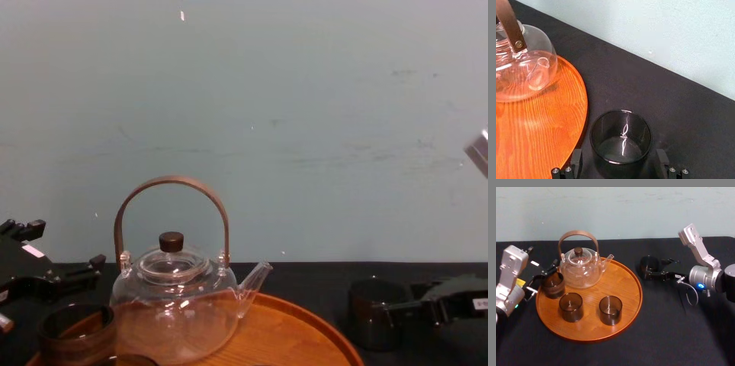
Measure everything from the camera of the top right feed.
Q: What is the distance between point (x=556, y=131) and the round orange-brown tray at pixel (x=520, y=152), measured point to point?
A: 52 mm
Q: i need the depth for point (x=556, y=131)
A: 252 mm
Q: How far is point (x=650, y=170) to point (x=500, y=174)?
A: 182 mm
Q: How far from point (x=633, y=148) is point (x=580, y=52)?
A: 252 mm
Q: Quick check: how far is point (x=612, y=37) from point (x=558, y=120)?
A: 231 mm
